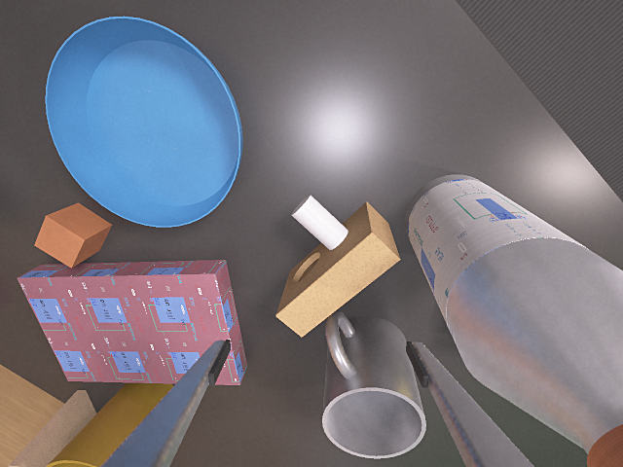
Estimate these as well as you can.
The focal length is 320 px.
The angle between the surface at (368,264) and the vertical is 90°.
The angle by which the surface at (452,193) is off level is 90°.
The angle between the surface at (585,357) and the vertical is 29°.
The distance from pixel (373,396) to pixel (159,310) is 20.6 cm.
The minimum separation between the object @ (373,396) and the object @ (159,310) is 8.3 cm.
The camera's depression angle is 66°.
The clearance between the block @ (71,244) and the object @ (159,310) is 1.2 cm.
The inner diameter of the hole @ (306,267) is 3.1 cm.
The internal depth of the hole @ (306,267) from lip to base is 0.5 cm.
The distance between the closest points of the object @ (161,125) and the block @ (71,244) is 3.3 cm.
